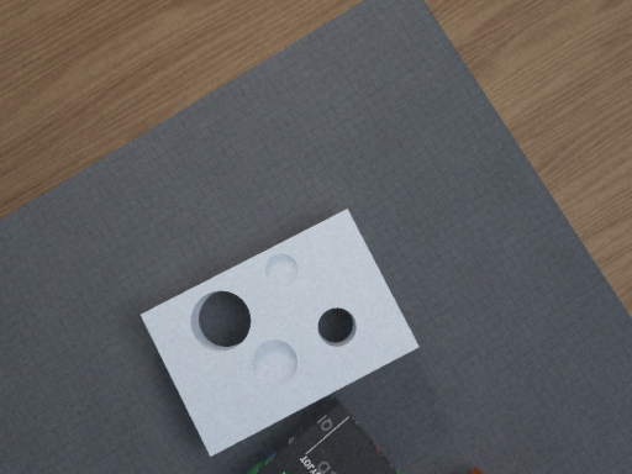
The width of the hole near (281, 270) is 27 mm.
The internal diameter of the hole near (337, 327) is 32 mm.
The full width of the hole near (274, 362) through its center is 37 mm.
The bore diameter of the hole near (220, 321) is 49 mm.
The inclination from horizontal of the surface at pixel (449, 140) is 0 degrees.
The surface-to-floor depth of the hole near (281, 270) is 3 mm.
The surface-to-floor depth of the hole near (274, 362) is 5 mm.
